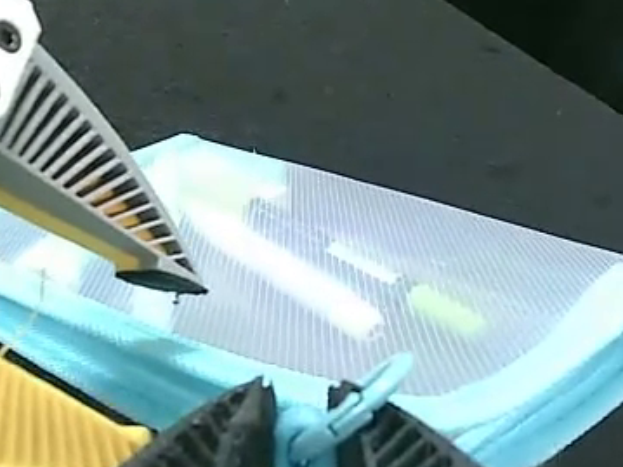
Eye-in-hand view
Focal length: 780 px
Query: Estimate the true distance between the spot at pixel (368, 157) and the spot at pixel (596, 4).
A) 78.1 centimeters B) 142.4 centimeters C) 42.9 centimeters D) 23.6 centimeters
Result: C
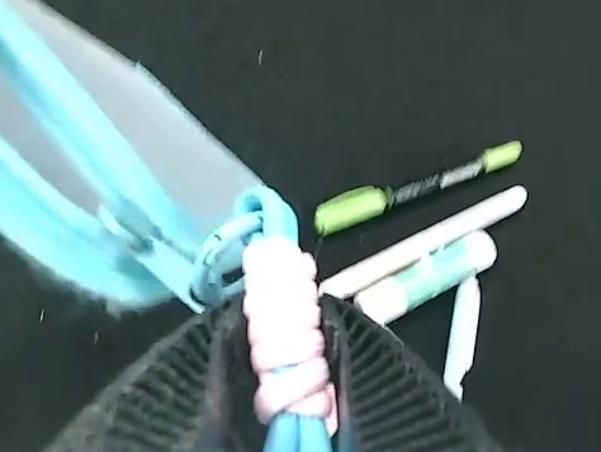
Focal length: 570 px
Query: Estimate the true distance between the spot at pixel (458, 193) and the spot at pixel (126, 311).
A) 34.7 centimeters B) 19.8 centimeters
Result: B
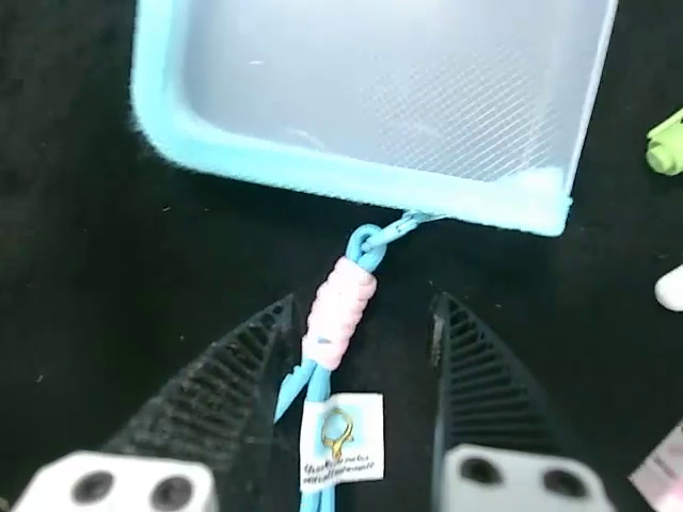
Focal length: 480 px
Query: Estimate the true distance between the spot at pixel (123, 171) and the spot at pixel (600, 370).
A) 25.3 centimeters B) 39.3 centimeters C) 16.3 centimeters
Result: C
